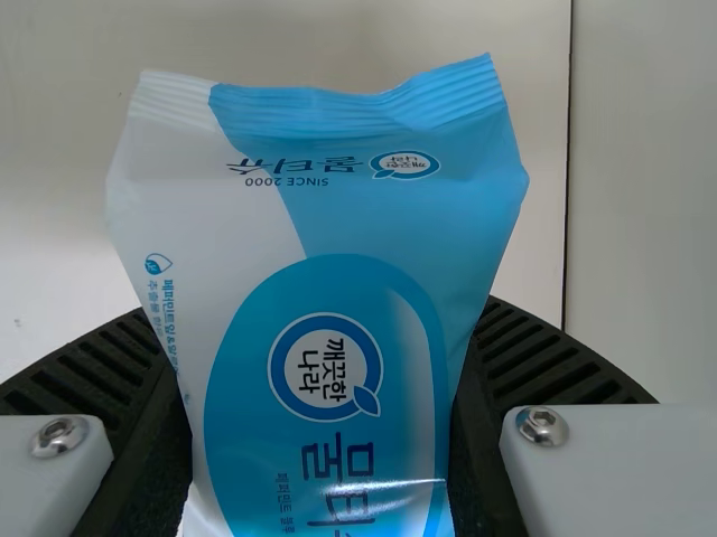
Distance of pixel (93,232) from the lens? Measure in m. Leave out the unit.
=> 0.164
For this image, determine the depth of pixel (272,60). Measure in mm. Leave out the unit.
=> 169
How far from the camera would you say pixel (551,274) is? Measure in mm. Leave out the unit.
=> 194
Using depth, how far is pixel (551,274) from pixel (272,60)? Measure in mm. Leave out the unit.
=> 147
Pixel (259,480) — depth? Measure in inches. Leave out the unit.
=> 3.1
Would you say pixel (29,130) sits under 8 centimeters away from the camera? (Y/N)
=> N.
